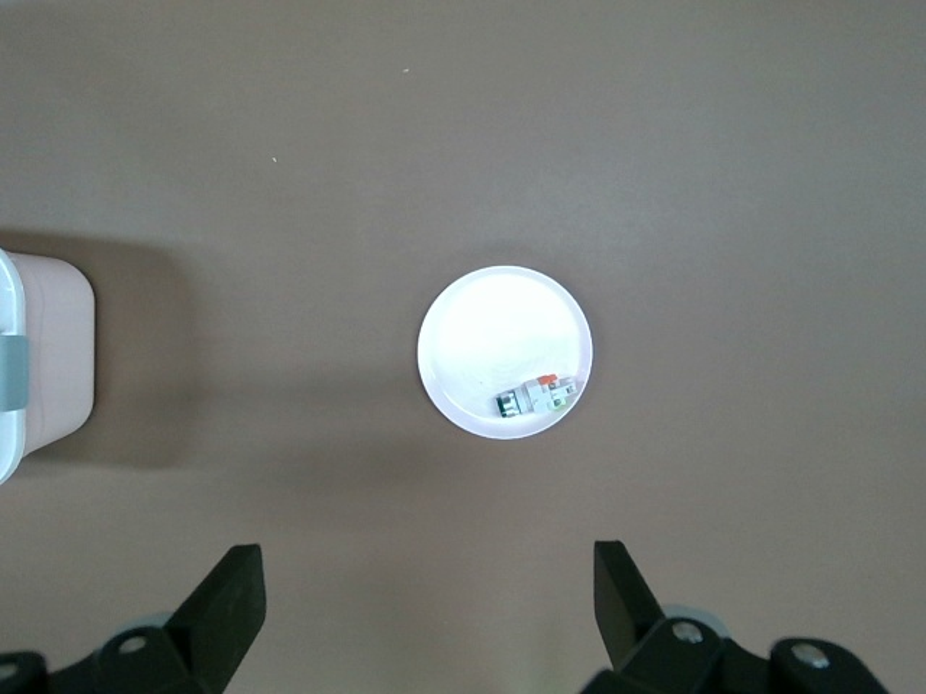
Prompt: Is the pink plate more than 10 cm in width?
Response: yep

